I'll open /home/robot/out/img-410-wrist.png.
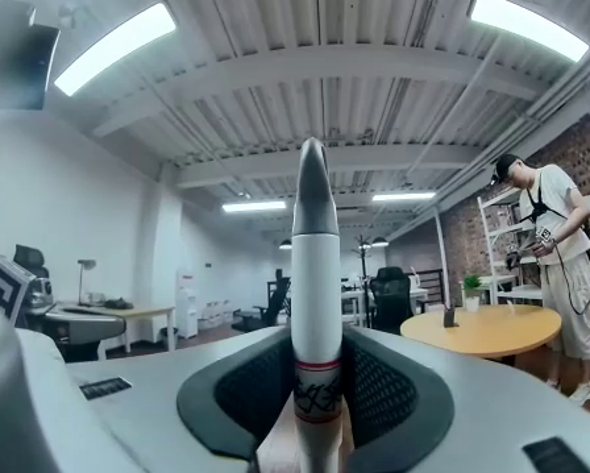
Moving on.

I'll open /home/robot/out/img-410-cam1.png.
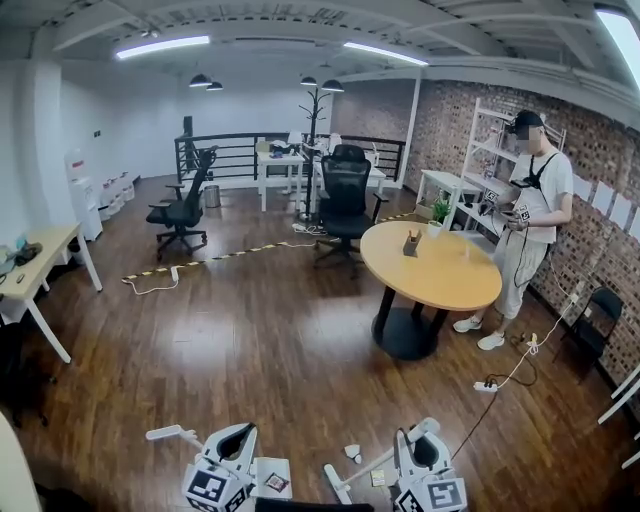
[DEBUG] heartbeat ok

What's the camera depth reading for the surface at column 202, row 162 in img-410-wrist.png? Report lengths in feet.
approximately 17.3 feet
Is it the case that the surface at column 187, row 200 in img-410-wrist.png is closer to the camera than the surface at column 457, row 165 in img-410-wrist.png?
nope
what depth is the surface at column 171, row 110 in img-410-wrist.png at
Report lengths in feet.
approximately 8.8 feet
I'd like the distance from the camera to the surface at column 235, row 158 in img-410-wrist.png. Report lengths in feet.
approximately 16.6 feet
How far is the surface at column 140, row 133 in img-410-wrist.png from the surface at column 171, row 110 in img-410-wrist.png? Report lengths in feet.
approximately 6.8 feet
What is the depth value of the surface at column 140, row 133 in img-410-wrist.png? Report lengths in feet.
approximately 12.6 feet
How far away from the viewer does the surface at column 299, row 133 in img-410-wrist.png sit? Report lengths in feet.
approximately 13.7 feet
